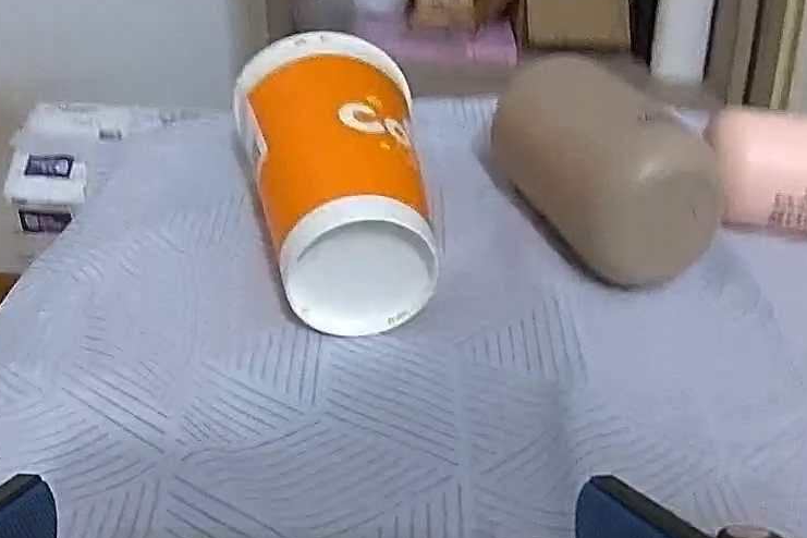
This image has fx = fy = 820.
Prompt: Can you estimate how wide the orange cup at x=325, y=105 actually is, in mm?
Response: about 66 mm

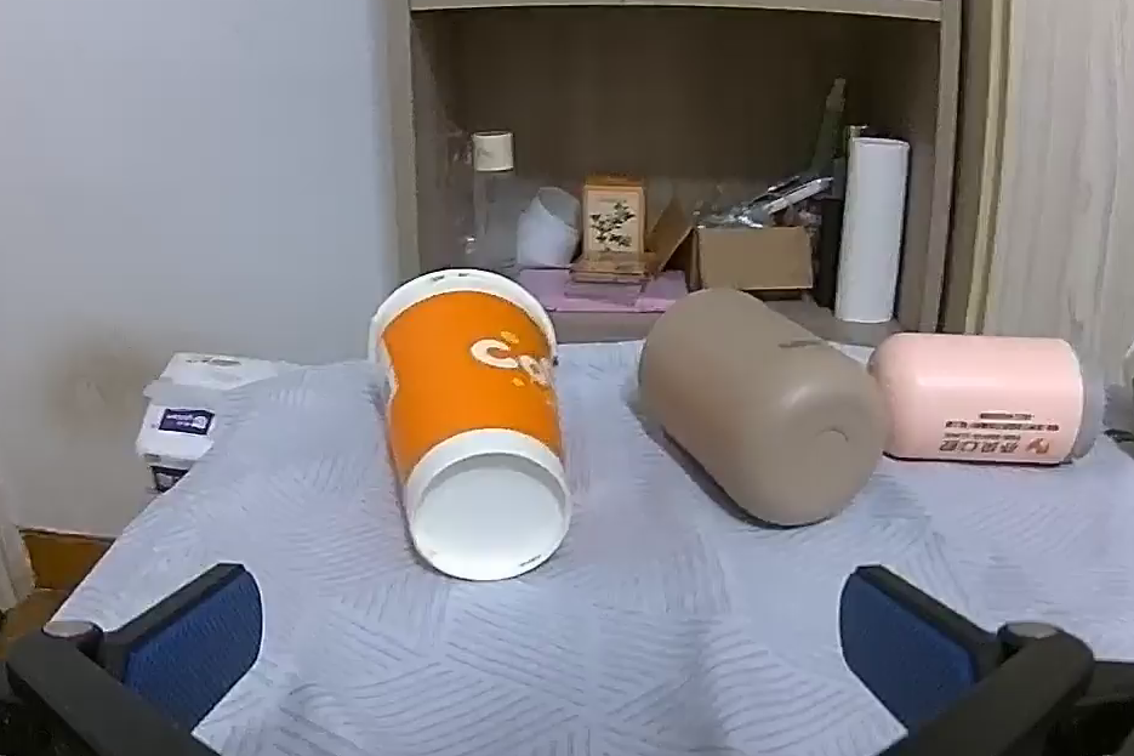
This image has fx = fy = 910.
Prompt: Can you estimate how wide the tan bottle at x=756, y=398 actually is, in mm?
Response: about 70 mm

